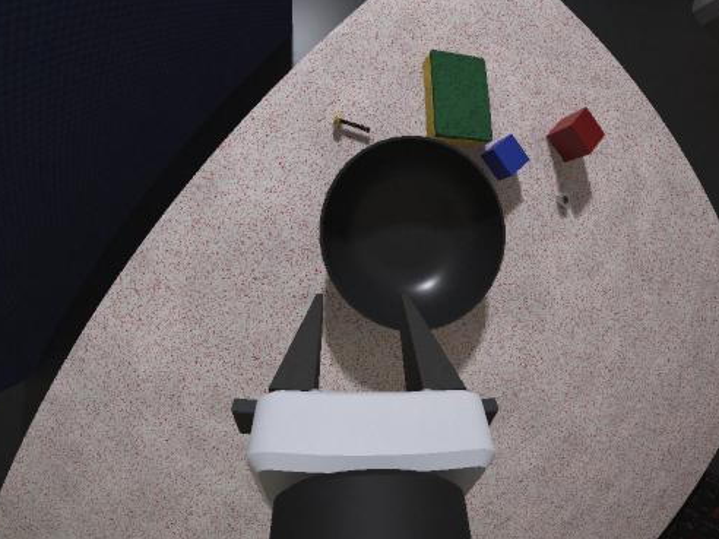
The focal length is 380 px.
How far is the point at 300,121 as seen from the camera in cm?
35.2

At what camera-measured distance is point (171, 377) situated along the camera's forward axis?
0.345m

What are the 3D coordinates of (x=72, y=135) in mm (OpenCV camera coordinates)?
(-541, -250, 531)

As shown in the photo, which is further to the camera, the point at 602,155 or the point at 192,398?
the point at 602,155

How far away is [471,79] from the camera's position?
34.5 cm

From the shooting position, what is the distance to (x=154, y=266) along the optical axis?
33.7 centimetres

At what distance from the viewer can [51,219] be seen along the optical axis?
637 mm

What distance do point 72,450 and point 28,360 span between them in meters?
0.939

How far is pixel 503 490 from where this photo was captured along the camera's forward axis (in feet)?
1.360

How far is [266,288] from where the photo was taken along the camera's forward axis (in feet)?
1.168

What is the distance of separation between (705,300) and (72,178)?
1.259 meters

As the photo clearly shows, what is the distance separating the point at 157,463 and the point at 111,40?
0.647 m

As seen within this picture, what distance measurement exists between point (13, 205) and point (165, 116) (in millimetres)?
447

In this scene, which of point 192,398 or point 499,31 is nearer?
point 192,398

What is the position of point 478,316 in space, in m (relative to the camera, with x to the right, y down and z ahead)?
(0.129, 0.051, 0.392)

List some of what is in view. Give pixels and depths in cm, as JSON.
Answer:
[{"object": "sponge", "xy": [456, 100], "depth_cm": 34.4}, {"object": "bowl", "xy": [412, 231], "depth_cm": 37.1}, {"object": "block", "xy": [504, 158], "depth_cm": 35.6}, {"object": "bolt", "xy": [350, 123], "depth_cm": 35.0}, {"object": "nut", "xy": [566, 200], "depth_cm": 39.9}]

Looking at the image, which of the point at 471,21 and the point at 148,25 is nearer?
the point at 471,21

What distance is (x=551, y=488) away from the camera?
42.9 centimetres
